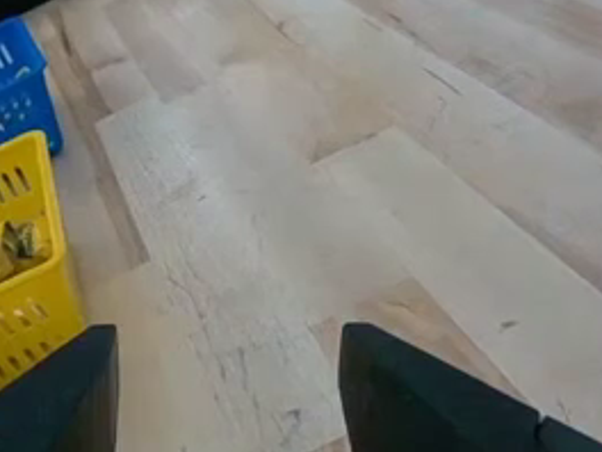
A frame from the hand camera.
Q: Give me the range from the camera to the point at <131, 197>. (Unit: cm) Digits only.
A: 37.7
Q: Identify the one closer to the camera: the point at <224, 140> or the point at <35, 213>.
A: point at <35, 213>
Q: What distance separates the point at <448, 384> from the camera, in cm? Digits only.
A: 8.8
